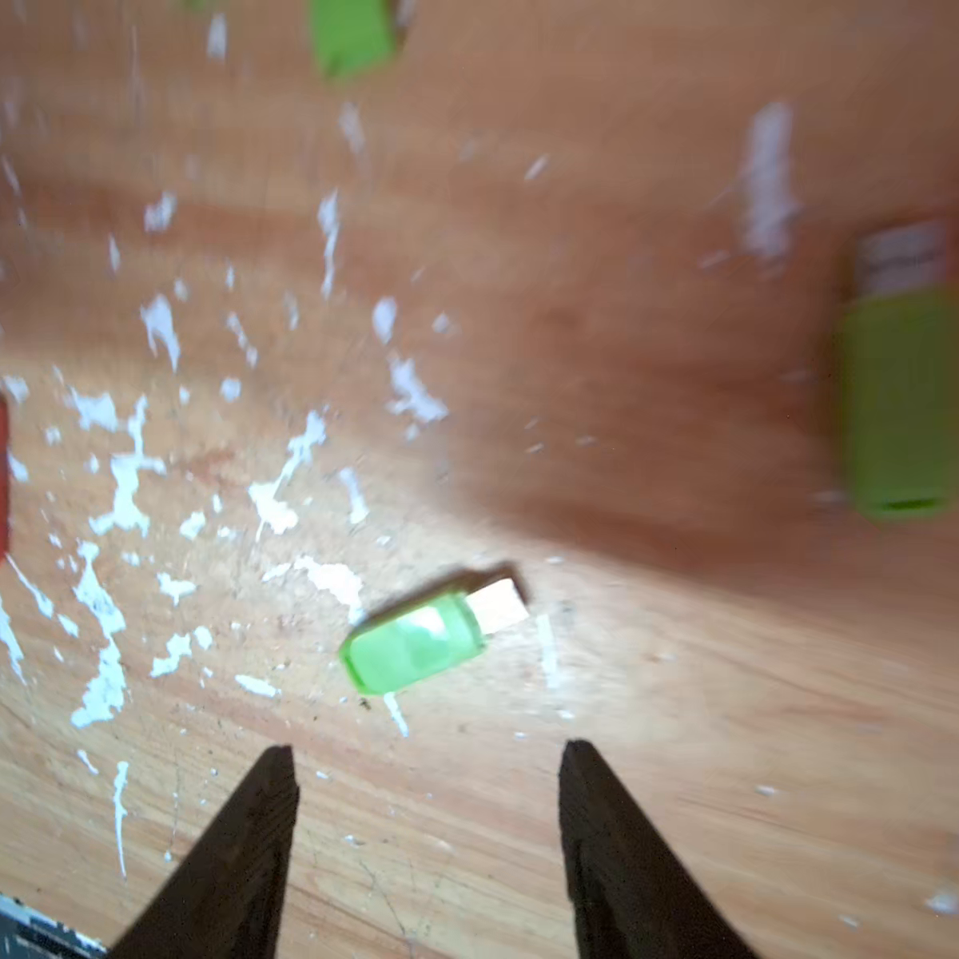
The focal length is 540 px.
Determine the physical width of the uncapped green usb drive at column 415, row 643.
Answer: 1.9 centimetres
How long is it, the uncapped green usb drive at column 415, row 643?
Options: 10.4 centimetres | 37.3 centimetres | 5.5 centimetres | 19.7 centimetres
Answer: 5.5 centimetres
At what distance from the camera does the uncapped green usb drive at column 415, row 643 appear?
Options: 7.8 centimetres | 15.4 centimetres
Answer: 15.4 centimetres
